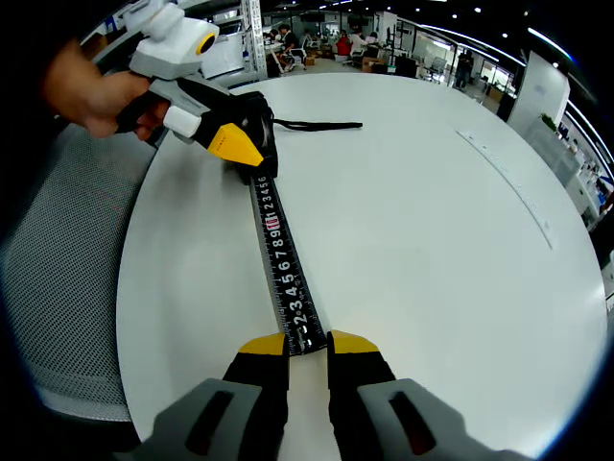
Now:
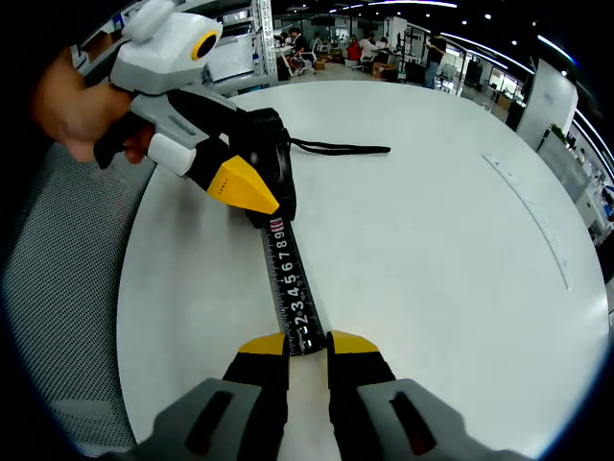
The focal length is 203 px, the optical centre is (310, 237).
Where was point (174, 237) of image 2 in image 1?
[175, 202]
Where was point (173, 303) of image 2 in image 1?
[172, 252]
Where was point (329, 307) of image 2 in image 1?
[308, 241]
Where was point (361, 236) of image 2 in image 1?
[336, 188]
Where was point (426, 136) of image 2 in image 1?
[402, 116]
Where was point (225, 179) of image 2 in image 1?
[223, 137]
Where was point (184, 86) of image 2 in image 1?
[188, 76]
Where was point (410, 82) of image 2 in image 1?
[400, 75]
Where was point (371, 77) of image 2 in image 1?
[361, 71]
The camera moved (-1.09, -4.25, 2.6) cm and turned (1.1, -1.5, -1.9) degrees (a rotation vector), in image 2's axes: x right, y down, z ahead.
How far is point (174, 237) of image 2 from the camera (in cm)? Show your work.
In image 1: (175, 202)
Lens distortion: too large to triangulate
Estimated depth ≈ 17.5 cm
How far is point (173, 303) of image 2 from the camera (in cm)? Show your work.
In image 1: (172, 252)
Lens distortion: too large to triangulate
Estimated depth ≈ 13.7 cm
